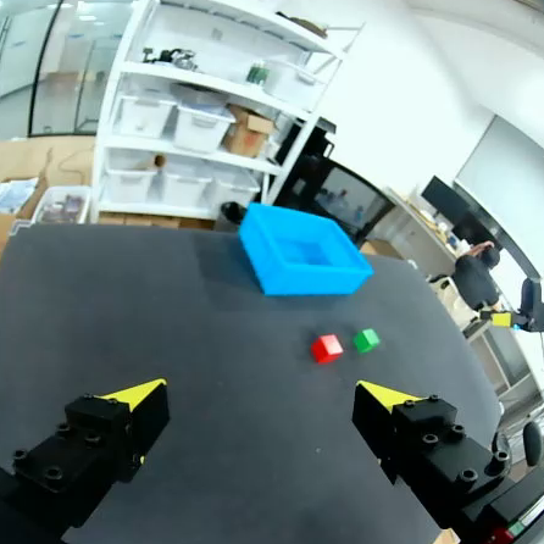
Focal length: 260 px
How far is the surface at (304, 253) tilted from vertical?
88 degrees.
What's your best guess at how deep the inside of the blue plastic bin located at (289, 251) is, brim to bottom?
2.7 inches.
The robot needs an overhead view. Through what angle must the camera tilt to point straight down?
54 degrees.
